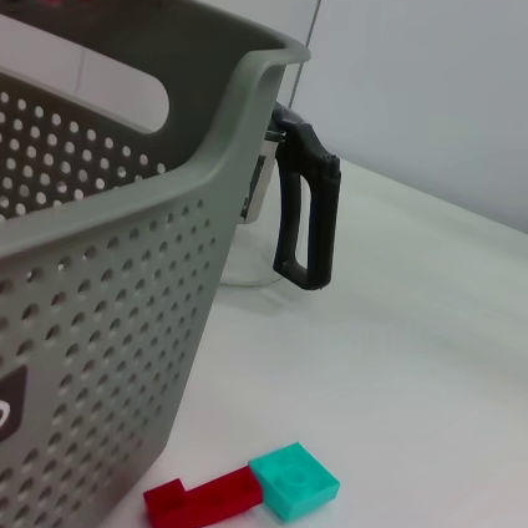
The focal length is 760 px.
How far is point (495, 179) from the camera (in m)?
0.869
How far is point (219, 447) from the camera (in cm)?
36.8
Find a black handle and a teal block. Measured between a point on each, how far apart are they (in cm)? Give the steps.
Black handle: at (303, 156), depth ≈ 48.2 cm
Teal block: at (297, 485), depth ≈ 34.4 cm
Offset across the image ≈ 16.3 cm
Depth offset = 48.2 - 34.4 = 13.8 cm
Distance = √(offset across the image² + depth offset²) = √(16.3² + 13.8²) = 21.4 cm
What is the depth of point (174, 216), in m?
0.242
